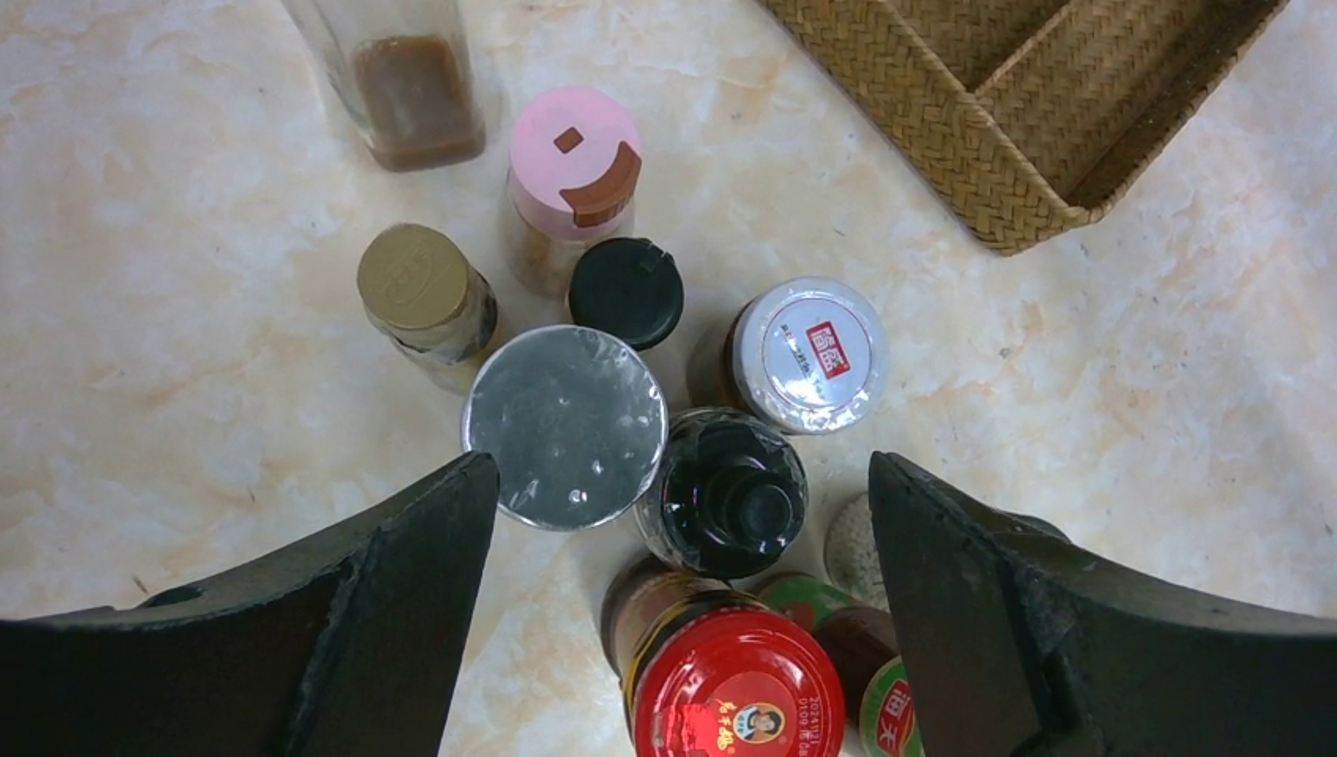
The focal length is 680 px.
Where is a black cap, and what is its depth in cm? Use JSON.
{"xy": [625, 298], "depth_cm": 23.8}
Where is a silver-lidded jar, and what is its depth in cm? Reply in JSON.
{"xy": [563, 406], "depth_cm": 18.6}
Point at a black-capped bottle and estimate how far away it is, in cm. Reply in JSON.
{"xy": [721, 505], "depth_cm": 20.6}
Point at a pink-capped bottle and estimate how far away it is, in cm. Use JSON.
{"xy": [573, 134], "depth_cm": 23.7}
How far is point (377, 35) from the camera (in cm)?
27.8
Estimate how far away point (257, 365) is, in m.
0.308
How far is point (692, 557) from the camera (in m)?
0.231
